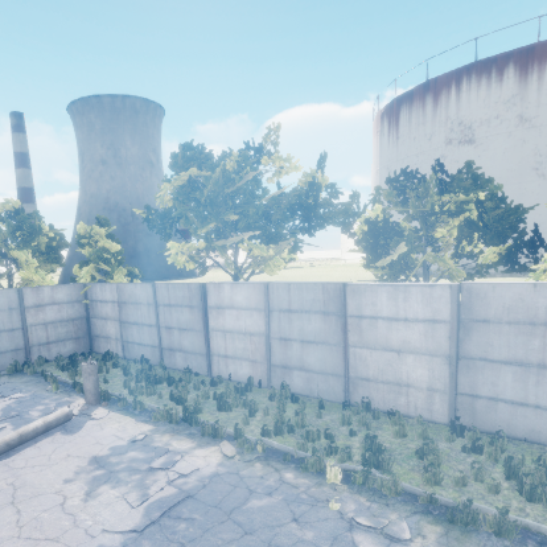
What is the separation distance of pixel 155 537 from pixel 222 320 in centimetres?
957

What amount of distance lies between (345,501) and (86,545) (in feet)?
15.2

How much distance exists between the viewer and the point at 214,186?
607 inches

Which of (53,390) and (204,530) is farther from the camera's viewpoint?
(53,390)

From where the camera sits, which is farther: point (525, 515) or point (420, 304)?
point (420, 304)

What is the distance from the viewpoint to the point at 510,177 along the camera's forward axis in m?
66.7

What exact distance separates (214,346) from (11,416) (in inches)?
288

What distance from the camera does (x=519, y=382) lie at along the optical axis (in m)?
10.4

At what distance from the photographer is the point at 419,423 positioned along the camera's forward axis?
11.4 m

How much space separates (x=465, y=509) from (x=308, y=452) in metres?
3.62

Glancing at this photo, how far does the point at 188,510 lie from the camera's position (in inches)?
285

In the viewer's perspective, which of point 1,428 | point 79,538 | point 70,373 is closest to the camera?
point 79,538

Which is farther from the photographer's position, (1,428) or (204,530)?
(1,428)

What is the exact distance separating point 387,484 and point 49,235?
21.1 m

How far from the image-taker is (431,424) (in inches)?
447

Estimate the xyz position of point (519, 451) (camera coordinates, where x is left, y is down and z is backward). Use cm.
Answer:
(-550, 407, -983)

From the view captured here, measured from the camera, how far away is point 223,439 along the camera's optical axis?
10.4 metres

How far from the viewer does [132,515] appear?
274 inches

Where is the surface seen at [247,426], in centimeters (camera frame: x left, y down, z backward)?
(73, 425, -1125)

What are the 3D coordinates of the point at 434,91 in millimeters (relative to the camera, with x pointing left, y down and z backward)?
(-24305, -27502, -73713)

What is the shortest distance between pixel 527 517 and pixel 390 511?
2.24 m

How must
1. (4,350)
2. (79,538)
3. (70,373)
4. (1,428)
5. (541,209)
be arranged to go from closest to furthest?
(79,538)
(1,428)
(70,373)
(4,350)
(541,209)

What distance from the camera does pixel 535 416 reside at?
10189mm
